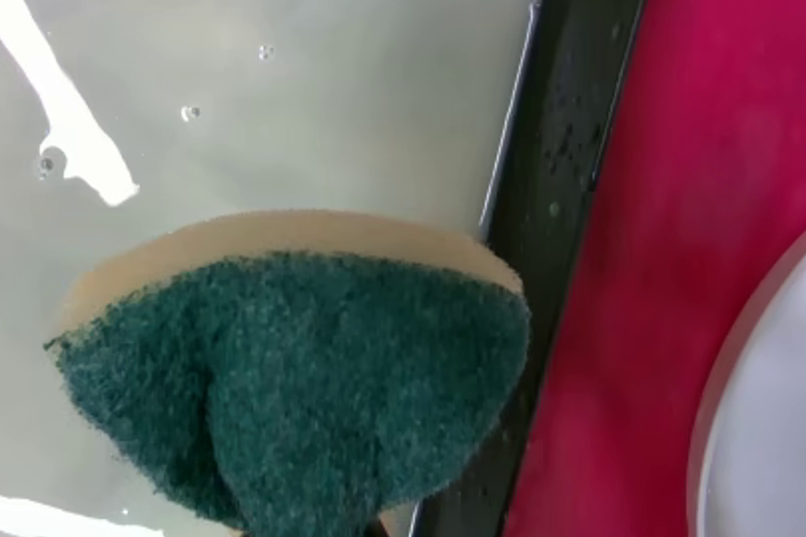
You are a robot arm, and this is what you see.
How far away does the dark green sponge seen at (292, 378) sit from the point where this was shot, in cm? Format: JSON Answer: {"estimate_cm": 7.5}
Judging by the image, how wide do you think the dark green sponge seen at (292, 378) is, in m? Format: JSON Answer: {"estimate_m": 0.041}
